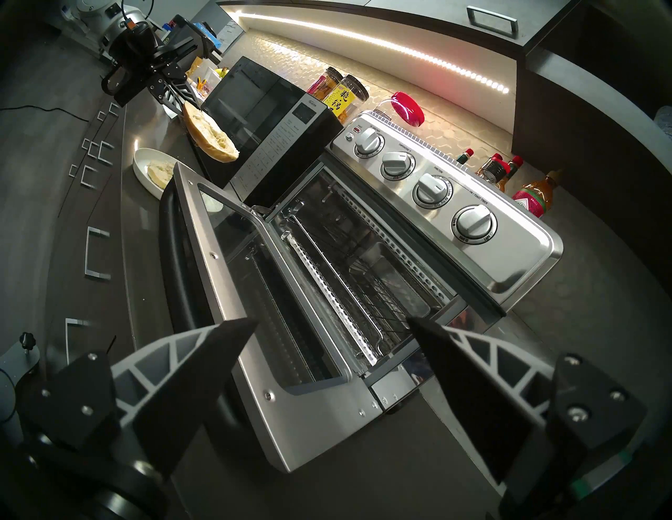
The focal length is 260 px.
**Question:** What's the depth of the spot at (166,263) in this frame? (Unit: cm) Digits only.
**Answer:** 28.2

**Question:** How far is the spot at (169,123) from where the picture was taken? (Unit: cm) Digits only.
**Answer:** 71.2

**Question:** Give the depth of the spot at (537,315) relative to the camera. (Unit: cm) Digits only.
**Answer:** 51.8

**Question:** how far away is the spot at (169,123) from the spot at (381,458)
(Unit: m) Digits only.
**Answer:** 0.974

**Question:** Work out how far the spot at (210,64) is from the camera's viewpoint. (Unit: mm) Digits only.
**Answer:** 1095

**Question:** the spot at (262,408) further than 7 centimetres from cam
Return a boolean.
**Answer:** true

